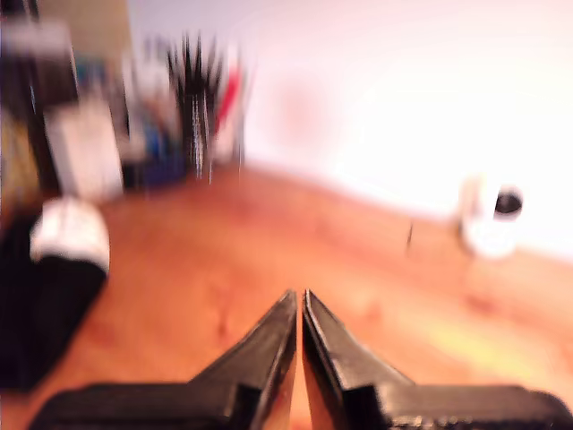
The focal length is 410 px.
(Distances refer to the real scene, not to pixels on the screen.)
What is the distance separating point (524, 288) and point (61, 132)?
0.82 meters

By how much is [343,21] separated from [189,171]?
0.47 m

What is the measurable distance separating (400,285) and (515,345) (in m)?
0.16

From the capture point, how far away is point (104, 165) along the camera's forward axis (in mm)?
829

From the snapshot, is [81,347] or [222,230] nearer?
[81,347]

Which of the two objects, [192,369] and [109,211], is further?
[109,211]

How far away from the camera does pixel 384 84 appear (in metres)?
0.74

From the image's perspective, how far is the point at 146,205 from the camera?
31.30 inches

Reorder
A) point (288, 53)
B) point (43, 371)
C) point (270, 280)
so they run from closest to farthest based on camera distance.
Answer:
point (43, 371)
point (270, 280)
point (288, 53)

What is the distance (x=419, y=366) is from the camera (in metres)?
0.46

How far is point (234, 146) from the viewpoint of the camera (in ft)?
3.38

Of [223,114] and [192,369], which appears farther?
[223,114]

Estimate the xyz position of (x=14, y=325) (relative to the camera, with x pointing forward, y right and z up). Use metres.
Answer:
(0.465, -0.315, -0.126)

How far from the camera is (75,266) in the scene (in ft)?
1.83

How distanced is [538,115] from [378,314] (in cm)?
39.4

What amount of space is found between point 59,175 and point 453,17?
2.543 feet

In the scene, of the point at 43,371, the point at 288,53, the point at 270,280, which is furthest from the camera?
the point at 288,53

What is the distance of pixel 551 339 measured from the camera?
1.662ft

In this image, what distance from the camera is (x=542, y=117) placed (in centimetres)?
62.0

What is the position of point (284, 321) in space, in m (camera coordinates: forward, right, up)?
(0.094, -0.002, -0.024)

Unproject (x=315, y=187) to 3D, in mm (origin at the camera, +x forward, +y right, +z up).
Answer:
(896, 52, 60)

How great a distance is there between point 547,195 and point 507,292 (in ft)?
0.62

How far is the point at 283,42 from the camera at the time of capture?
0.84 metres
